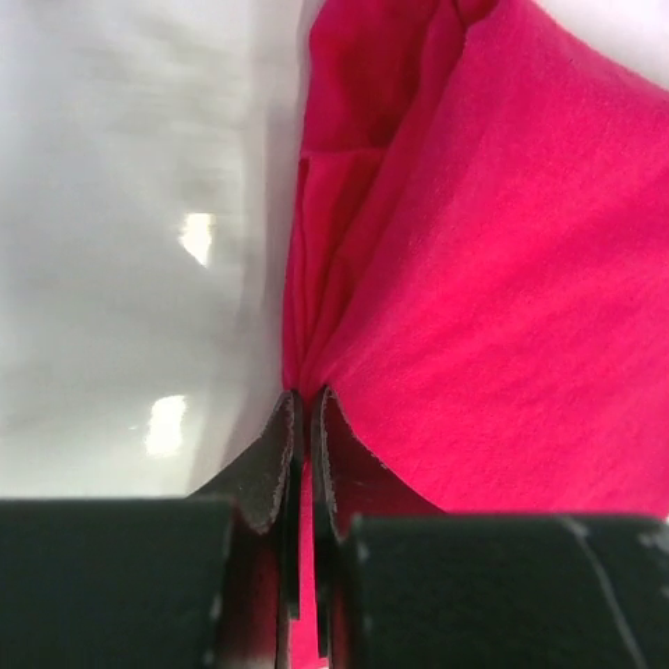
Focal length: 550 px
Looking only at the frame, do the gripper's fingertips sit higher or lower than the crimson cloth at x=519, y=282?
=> Lower
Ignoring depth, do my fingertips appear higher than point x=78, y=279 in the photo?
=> No
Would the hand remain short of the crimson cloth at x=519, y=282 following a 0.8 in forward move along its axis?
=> Yes
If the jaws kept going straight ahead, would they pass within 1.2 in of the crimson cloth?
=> No
